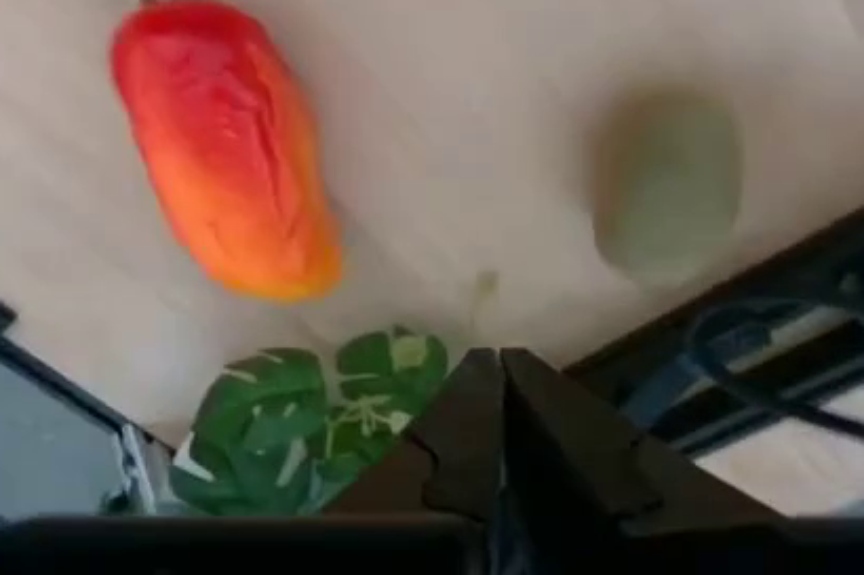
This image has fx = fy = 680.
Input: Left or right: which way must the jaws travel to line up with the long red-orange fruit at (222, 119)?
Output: left
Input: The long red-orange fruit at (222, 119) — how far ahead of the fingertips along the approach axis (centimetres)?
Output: approx. 12.0 centimetres
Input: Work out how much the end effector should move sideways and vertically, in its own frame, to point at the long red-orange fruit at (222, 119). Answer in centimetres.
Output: 7.7 centimetres left, then 2.1 centimetres up
